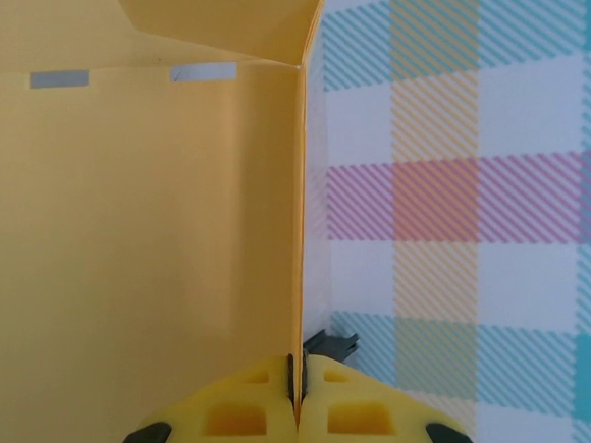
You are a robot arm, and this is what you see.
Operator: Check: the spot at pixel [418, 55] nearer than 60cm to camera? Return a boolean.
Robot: True
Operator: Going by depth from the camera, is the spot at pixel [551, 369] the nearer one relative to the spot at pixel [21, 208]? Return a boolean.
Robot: False
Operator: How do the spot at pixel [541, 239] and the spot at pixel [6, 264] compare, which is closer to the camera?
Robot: spot at pixel [6, 264]
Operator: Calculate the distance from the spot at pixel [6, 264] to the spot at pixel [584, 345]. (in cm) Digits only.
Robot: 46
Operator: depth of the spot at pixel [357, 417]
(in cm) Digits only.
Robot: 7
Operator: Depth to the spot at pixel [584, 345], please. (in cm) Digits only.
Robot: 38
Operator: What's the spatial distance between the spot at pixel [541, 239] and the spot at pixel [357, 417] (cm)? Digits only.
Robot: 39
